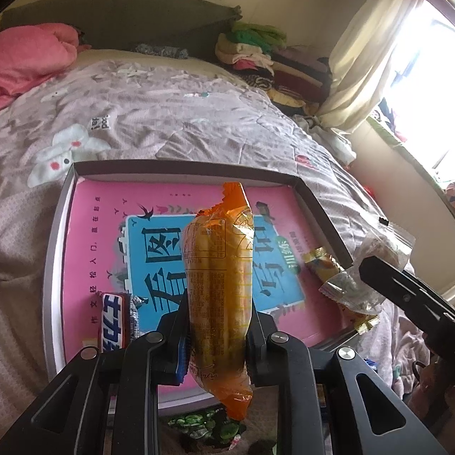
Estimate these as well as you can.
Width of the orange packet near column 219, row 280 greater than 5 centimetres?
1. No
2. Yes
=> 1. No
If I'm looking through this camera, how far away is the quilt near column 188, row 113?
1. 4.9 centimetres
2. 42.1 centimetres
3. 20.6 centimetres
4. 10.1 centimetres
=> 2. 42.1 centimetres
